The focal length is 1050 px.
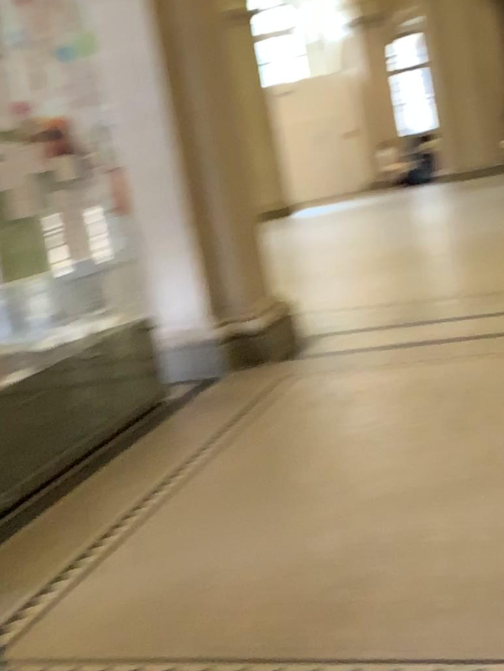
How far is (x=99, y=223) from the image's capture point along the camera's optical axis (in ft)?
16.0

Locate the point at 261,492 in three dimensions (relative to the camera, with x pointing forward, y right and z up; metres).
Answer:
(3.41, 0.03, -0.50)

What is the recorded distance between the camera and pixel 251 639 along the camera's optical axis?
93.2 inches

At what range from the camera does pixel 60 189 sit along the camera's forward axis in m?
4.49

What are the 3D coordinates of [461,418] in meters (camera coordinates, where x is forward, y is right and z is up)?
(3.83, 0.75, -0.30)

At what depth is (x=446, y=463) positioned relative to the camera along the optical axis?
3373 mm

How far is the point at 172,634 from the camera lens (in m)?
2.46

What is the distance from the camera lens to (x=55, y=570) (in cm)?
300

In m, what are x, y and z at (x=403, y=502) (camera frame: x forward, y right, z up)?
(3.09, 0.43, -0.48)

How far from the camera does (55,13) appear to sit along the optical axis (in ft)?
15.1

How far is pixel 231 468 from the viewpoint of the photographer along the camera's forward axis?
374 cm

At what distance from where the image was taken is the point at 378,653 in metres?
2.21
